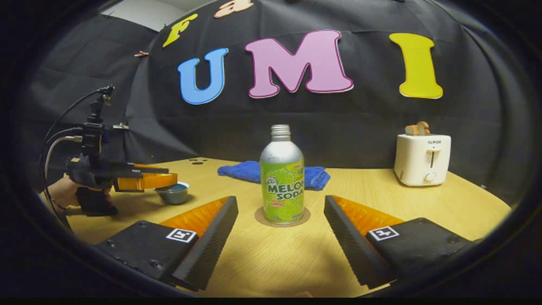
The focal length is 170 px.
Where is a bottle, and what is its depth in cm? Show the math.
Position in the image: (281, 161)
Endpoints: (261, 175), (304, 173)
Apparent size = sqrt((304 - 261)^2 + (175 - 173)^2) = 43 px
Physical size: about 6.6 cm
Depth = focal length * physical size / apparent size = 170 * 6.6 / 43 = 26.1 cm
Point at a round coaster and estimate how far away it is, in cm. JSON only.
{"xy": [260, 216], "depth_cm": 28.0}
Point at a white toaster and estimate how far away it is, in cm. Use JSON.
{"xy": [415, 156], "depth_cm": 28.6}
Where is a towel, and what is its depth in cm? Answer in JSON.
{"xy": [245, 171], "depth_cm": 49.6}
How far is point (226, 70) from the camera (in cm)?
58.4
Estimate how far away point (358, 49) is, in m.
0.40
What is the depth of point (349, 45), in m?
0.41
